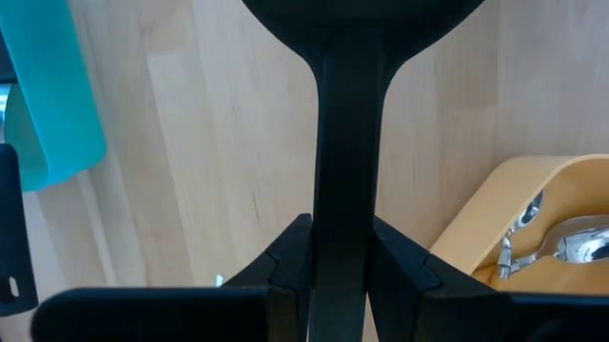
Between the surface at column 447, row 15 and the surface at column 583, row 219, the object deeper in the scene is the surface at column 583, row 219.
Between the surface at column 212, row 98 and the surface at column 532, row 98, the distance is 258 millimeters.
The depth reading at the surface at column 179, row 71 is 259 millimeters.
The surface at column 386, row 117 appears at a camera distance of 252 millimeters.
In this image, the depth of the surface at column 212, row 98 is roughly 262 millimeters.
